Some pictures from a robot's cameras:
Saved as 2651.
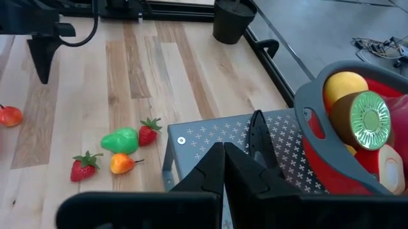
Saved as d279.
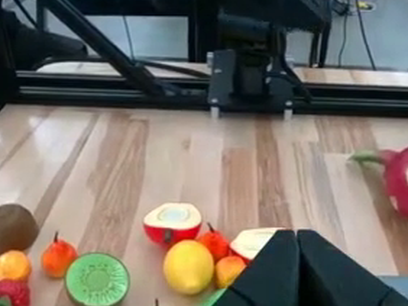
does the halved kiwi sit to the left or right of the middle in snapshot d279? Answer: Left.
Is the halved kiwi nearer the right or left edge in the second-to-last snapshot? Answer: Right.
